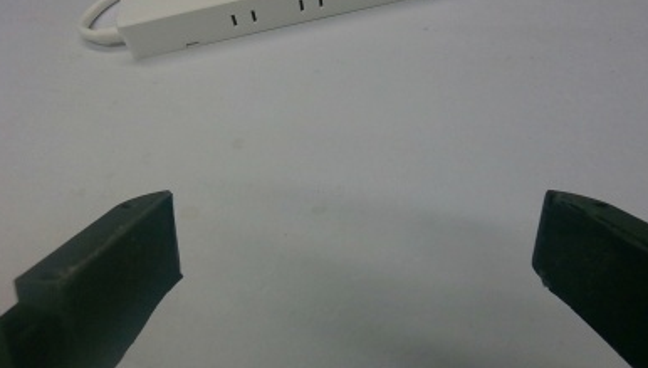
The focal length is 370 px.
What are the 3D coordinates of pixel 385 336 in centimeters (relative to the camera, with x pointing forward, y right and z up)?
(12.8, 2.1, -5.3)

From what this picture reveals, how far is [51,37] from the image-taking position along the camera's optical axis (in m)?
0.264

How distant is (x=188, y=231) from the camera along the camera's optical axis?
0.160 meters

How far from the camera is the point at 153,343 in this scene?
0.440 feet

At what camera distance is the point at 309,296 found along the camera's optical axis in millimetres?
138

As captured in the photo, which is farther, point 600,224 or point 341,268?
point 341,268

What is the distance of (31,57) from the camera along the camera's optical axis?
0.251 meters

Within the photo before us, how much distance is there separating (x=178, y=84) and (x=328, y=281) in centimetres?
15.2

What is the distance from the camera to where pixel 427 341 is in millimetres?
126

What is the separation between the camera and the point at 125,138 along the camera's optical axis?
0.196 metres

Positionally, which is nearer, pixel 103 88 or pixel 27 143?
pixel 27 143

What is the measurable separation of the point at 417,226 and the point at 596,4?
0.627ft

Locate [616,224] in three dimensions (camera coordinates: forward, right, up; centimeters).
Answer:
(7.1, 5.7, -0.8)

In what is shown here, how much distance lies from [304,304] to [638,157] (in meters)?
0.155

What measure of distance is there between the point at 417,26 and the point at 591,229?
0.185 meters

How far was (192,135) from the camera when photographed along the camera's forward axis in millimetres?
192

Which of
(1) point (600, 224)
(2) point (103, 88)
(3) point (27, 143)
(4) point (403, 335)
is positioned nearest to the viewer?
(1) point (600, 224)

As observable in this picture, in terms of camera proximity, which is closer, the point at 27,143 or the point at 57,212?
the point at 57,212

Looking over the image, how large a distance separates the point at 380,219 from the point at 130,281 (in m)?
0.103

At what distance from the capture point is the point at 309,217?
0.515ft

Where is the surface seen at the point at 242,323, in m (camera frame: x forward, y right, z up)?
(0.135, -0.030, -0.052)

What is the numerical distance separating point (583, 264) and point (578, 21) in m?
0.199

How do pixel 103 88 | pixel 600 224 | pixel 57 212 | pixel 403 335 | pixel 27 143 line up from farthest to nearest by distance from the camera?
1. pixel 103 88
2. pixel 27 143
3. pixel 57 212
4. pixel 403 335
5. pixel 600 224
